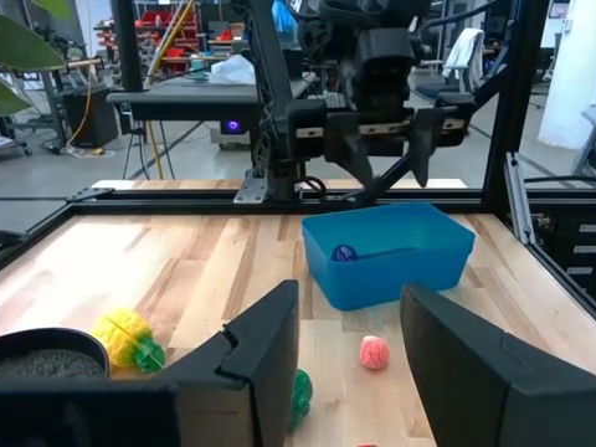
Q1. Not the pixel distance, the real one: how far is pixel x=255, y=420 from pixel x=451, y=329?
[A] 0.04 m [B] 0.08 m [C] 0.01 m [D] 0.02 m
A1. A

Q2. Not the pixel distance, the real one: how far is pixel x=376, y=129 from pixel x=14, y=353?
[A] 0.18 m [B] 0.38 m
A2. B

Q3. Not the pixel distance, the real one: how far is pixel x=345, y=375 from pixel x=373, y=394?
[A] 0.04 m [B] 0.02 m
A3. A

Q4. Going by depth from the camera, is pixel x=451, y=329 the nearer one relative to pixel x=376, y=129?
[A] No [B] Yes
A4. B

